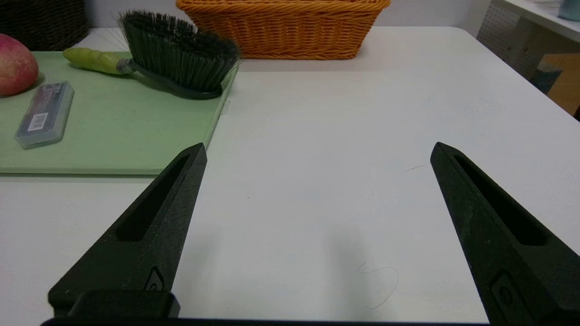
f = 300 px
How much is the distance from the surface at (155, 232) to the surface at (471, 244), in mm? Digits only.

90

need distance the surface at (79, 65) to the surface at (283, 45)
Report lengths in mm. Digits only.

296

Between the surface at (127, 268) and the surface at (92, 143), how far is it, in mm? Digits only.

289

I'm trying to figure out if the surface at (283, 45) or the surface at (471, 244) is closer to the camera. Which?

surface at (471, 244)

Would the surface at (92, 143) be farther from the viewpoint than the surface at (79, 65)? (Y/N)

N

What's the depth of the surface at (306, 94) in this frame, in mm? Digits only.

369

